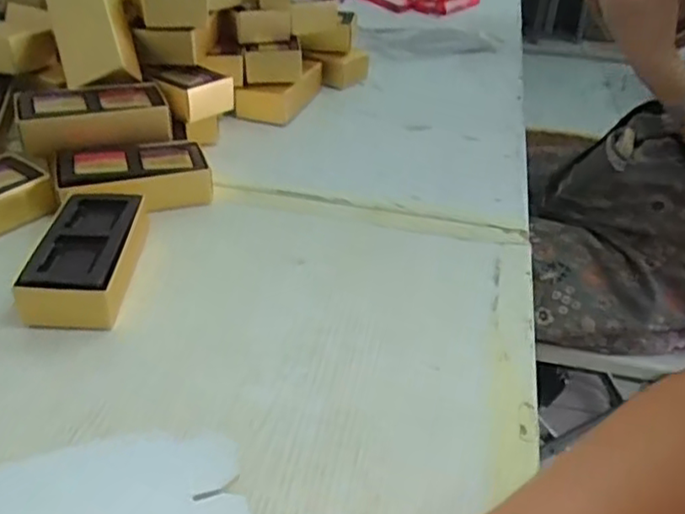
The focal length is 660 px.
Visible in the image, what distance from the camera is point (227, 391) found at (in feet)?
1.223

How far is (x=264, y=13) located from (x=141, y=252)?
12.64 inches

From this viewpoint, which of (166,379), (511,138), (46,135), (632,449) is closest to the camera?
(632,449)

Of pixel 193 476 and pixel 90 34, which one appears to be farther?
pixel 90 34

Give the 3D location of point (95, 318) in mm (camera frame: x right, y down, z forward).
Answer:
(-150, 38, 398)

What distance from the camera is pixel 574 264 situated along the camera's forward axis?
2.721ft

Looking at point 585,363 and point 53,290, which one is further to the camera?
point 585,363

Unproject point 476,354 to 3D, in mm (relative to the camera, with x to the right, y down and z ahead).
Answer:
(82, 60, 409)

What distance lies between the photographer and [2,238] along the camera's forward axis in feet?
1.534

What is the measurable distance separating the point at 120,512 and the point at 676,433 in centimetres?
25.1

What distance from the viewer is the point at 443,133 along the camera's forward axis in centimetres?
66.3

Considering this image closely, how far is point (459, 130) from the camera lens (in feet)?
2.195

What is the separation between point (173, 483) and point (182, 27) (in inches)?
16.86

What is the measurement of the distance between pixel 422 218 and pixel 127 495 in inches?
12.34

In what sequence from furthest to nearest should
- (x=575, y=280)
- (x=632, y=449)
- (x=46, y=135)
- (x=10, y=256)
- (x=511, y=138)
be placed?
(x=575, y=280) > (x=511, y=138) > (x=46, y=135) > (x=10, y=256) > (x=632, y=449)

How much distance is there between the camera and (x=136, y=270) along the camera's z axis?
0.455 meters

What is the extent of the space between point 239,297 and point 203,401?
0.100 m

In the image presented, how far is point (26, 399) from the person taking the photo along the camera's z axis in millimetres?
354

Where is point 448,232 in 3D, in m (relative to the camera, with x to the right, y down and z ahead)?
(0.082, -0.019, 0.516)

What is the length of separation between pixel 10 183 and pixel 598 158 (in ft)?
2.387

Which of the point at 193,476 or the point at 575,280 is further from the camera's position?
the point at 575,280

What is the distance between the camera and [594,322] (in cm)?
81.5

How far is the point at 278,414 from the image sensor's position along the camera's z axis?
36.0cm
